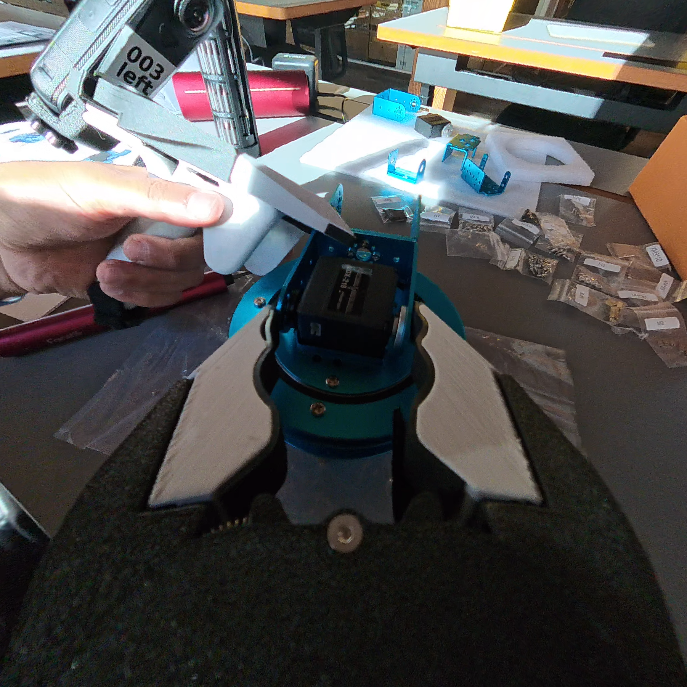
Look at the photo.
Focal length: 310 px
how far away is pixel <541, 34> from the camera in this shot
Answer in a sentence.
Pixel <541, 34> appears at a camera distance of 101.7 cm.
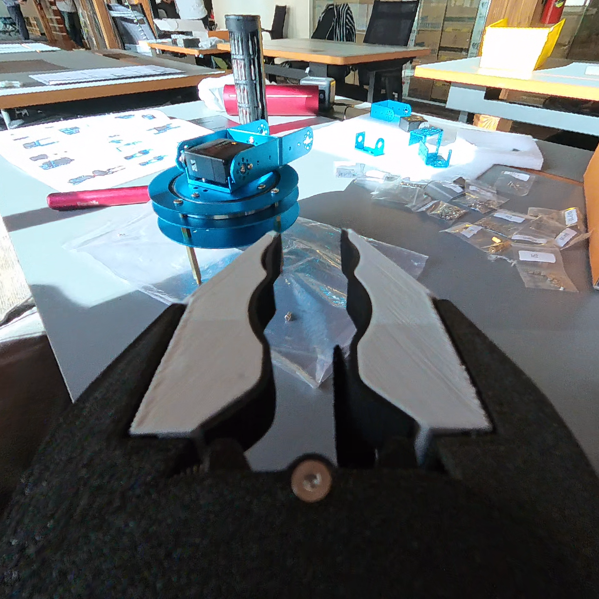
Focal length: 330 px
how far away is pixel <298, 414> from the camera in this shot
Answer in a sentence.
Pixel <298, 414> appears at a camera distance of 20.2 cm.
